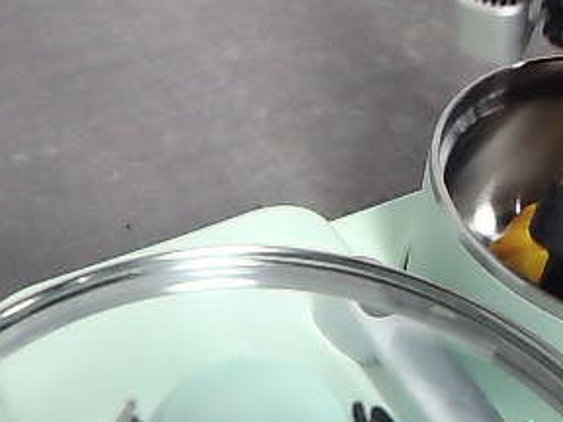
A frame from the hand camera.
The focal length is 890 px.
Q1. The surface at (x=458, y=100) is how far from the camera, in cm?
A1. Roughly 38 cm.

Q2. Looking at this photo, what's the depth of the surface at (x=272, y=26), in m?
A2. The surface at (x=272, y=26) sits about 0.65 m away.

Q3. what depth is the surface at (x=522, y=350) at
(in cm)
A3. Its depth is about 19 cm.

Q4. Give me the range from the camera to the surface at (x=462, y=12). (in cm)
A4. Looks like 29 cm.

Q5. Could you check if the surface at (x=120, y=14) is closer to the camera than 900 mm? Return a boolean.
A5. True

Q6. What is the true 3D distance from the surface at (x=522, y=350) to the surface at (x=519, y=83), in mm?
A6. 236 mm

